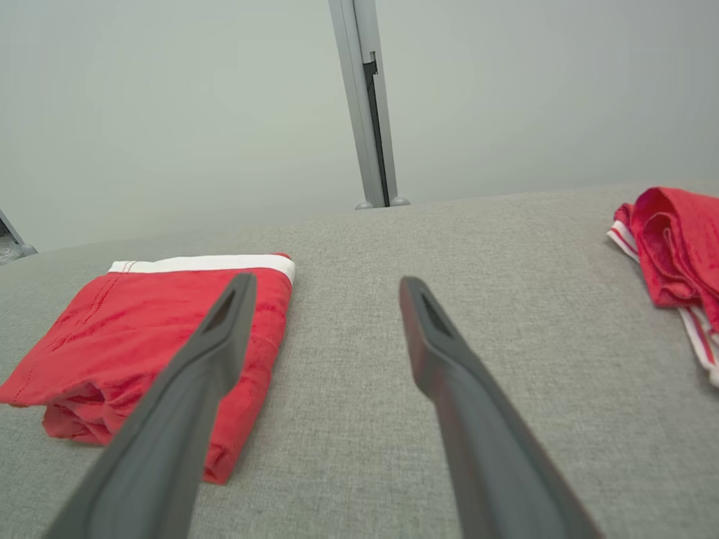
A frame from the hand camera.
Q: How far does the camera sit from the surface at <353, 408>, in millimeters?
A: 200 millimeters.
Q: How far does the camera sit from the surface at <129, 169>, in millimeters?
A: 767 millimeters.
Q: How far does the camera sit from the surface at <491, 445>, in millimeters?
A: 63 millimeters.
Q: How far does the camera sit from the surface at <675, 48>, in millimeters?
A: 532 millimeters.
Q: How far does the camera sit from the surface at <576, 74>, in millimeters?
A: 570 millimeters.
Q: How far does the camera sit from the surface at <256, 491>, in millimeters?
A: 173 millimeters.
